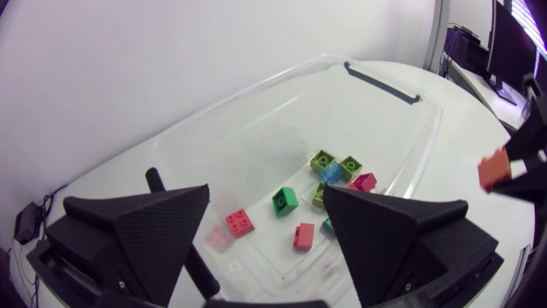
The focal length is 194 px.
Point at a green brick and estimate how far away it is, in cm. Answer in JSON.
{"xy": [286, 201], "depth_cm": 26.5}
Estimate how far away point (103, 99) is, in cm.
32.8
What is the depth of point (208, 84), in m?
0.46
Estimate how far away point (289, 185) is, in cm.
31.9
